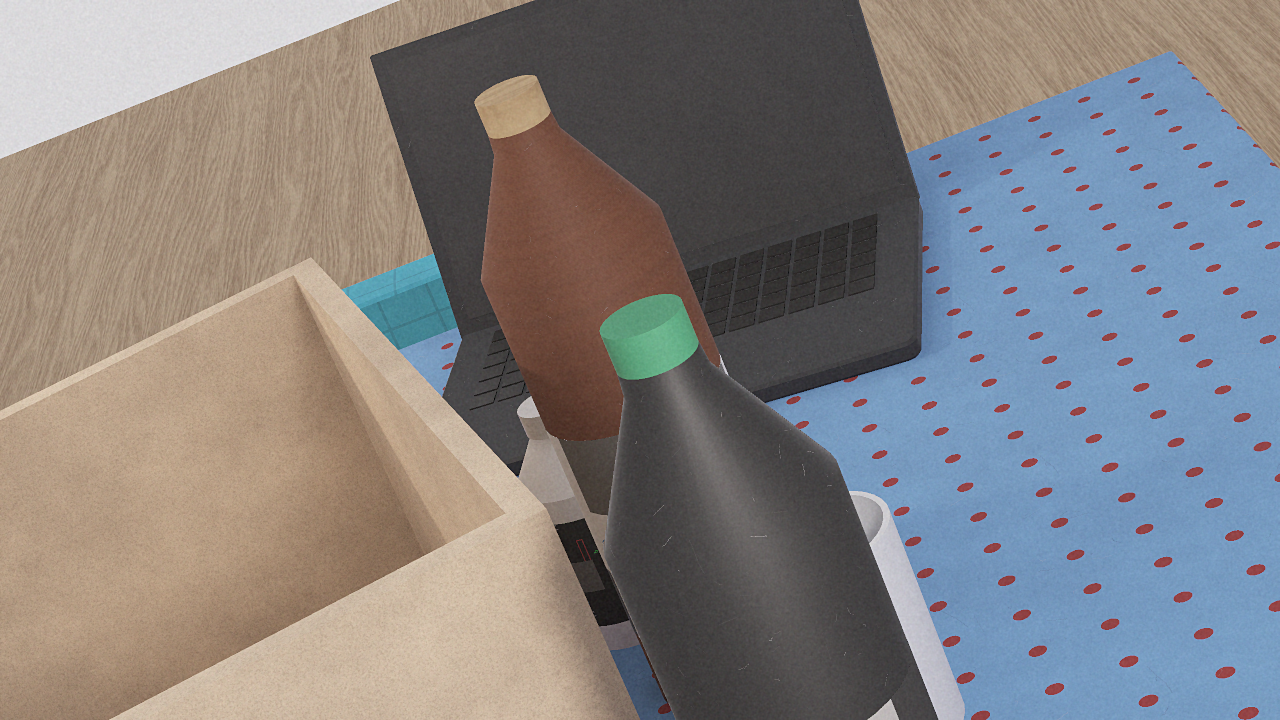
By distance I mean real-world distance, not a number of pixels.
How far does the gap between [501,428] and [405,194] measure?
2.863 metres

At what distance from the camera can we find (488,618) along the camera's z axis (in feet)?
3.442

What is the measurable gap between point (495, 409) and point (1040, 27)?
8.346 ft

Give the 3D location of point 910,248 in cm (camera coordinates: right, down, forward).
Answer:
(16.4, -6.8, 167.2)

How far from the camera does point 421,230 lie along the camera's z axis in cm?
430.4

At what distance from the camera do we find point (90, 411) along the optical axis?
137.6 centimetres

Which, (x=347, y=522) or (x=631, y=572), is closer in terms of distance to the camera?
(x=631, y=572)

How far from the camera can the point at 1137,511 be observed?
4.345 feet

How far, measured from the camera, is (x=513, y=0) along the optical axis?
5287mm

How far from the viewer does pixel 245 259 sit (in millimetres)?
4499

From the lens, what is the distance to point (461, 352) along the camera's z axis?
1.792 meters

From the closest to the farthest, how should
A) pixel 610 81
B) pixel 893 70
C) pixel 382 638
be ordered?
1. pixel 382 638
2. pixel 610 81
3. pixel 893 70

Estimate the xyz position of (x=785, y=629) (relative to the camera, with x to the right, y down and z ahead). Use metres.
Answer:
(0.049, 0.091, 0.934)

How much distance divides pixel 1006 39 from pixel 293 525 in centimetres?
281.6

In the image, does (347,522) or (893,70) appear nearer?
(347,522)

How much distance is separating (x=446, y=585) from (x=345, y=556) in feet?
1.352

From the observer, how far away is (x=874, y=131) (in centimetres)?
174.1
